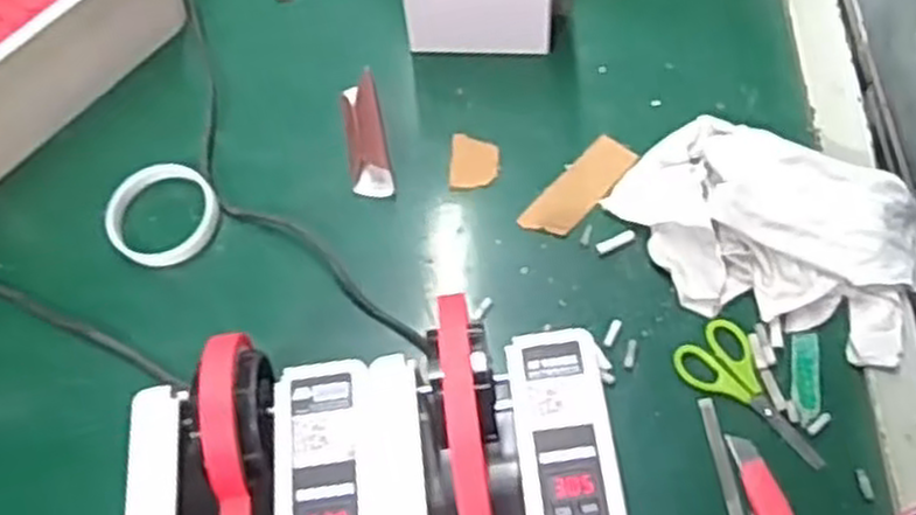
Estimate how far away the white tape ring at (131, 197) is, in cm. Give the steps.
Opposite edges: (103, 216), (221, 215)
Actual span ≈ 9.5 cm
Span in the image = √((221 - 103)² + (216 - 215)²) = 118 px
Focal length ≈ 890 px
Distance = focal length × actual span / span in the image = 890 × 9.5 / 118 = 71.7 cm
